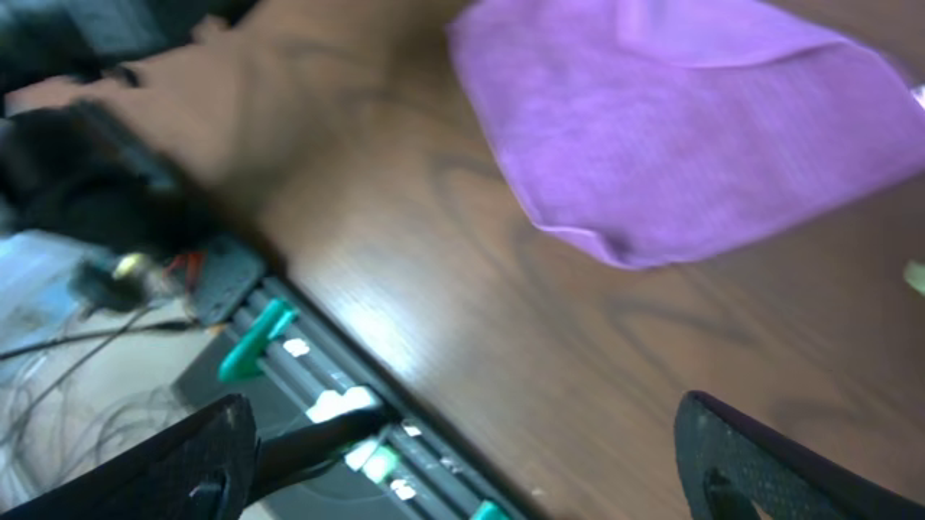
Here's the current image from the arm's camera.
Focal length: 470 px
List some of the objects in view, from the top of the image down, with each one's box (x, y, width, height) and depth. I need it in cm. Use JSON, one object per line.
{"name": "purple cloth", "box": [449, 0, 476, 269], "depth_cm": 39.1}
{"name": "green plastic clip", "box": [903, 261, 22, 34], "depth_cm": 33.6}
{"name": "green plastic clip", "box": [361, 446, 39, 38], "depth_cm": 37.3}

